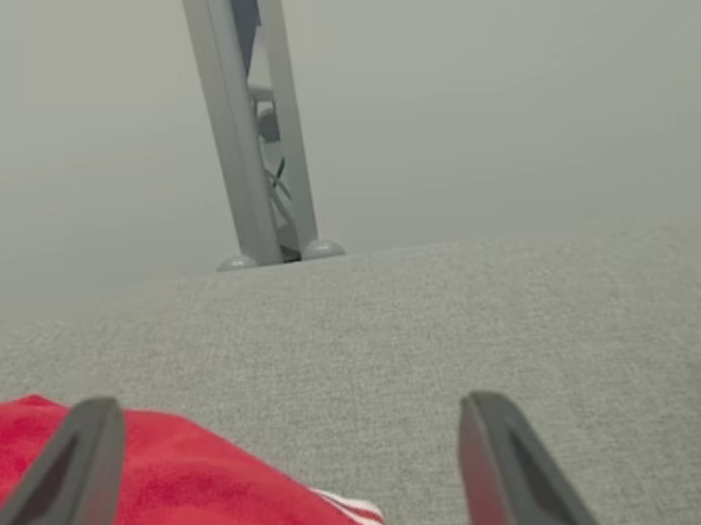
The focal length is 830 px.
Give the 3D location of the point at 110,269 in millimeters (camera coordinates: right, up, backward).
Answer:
(-218, -6, -740)

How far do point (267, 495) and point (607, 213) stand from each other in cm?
59.2

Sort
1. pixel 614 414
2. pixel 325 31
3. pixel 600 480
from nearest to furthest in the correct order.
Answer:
1. pixel 600 480
2. pixel 614 414
3. pixel 325 31

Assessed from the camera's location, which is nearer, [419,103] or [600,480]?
[600,480]

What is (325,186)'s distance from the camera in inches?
28.56

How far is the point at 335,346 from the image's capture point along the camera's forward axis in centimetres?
34.3

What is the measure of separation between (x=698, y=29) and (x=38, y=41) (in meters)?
0.507

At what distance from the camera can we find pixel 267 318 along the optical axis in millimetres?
378

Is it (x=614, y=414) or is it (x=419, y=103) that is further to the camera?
(x=419, y=103)

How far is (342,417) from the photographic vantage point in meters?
0.294

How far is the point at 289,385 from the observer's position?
0.318 m

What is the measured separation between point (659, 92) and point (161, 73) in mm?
394

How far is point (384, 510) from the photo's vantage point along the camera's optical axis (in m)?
0.249

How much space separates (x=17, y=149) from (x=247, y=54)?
207 mm

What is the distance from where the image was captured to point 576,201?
2.409 ft

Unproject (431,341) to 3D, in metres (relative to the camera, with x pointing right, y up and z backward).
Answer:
(0.031, -0.032, -0.337)

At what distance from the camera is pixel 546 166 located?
0.722 metres

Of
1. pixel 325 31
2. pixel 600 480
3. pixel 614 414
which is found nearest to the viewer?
pixel 600 480

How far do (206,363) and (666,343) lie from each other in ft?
0.585

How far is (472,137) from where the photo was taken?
709mm

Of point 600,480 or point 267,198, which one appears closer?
point 600,480

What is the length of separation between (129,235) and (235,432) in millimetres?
471

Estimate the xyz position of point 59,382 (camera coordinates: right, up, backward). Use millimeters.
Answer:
(-123, -50, -340)
